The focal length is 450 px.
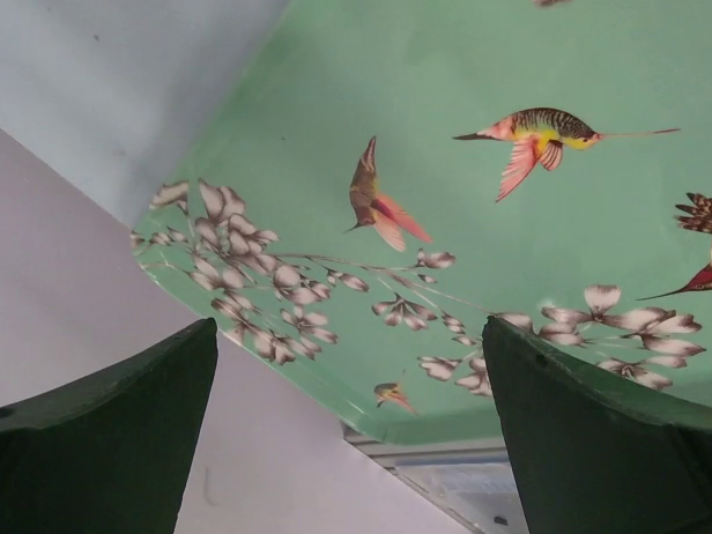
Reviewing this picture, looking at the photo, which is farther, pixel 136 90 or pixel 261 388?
pixel 261 388

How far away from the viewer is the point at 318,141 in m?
0.232

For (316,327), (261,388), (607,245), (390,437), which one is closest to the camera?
(607,245)

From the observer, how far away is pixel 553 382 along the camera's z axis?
0.097m

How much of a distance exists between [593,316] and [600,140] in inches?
4.31

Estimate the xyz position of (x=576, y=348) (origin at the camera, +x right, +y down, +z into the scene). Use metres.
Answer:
(0.135, 0.050, 0.274)

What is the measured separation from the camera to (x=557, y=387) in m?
0.094

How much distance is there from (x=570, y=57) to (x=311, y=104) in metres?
0.113

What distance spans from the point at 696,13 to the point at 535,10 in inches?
1.94

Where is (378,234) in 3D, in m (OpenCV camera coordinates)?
(0.013, -0.019, 0.263)

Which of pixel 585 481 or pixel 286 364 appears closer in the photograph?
pixel 585 481

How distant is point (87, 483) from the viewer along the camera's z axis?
7.7 centimetres

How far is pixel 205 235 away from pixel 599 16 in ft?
0.857

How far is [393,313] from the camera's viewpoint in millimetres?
311

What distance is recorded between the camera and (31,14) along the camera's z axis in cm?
24.0

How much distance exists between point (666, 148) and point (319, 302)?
0.227 metres

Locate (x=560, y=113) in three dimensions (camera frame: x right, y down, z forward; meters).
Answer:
(0.083, -0.062, 0.182)

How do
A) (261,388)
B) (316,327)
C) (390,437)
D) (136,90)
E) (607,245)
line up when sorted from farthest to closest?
(261,388) > (390,437) > (316,327) > (136,90) > (607,245)

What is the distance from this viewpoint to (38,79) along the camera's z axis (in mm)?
273

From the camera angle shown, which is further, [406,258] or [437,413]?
[437,413]

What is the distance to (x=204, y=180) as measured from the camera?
0.282 metres

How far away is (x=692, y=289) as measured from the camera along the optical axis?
218mm

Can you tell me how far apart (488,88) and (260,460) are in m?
0.411
